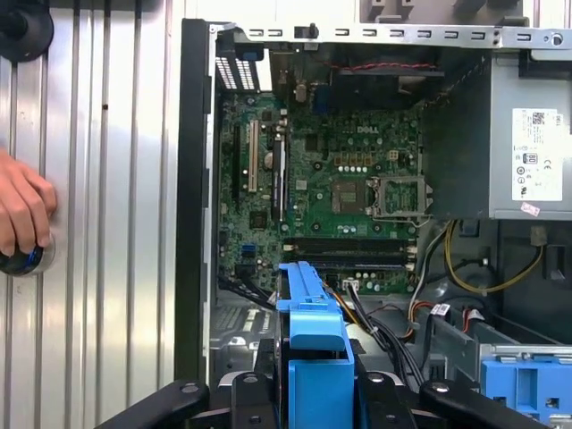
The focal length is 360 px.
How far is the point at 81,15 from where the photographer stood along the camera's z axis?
0.465 meters

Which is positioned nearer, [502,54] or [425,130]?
[502,54]

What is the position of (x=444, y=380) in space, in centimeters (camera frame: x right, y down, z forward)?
(5.3, 5.4, 11.7)

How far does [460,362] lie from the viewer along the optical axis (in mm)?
324

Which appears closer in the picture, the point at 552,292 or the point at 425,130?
the point at 552,292

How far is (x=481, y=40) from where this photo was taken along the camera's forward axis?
0.931 feet

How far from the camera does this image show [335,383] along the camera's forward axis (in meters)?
0.117

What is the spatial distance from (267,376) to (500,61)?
31.8 cm

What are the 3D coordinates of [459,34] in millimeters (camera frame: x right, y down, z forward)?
(141, -150, 282)

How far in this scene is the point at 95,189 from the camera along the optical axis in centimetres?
46.2

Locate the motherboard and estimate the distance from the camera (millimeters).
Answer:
(348,187), 437 millimeters

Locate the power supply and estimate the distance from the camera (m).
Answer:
(526, 152), 0.297 m

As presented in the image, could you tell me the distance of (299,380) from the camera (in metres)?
0.117

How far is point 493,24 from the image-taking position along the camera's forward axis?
45.0 cm

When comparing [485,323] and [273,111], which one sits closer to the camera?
[485,323]

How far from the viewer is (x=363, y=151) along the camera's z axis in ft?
1.440

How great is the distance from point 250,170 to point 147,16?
254 millimetres

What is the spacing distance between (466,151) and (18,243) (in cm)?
50.5

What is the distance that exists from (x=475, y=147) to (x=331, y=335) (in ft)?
0.907
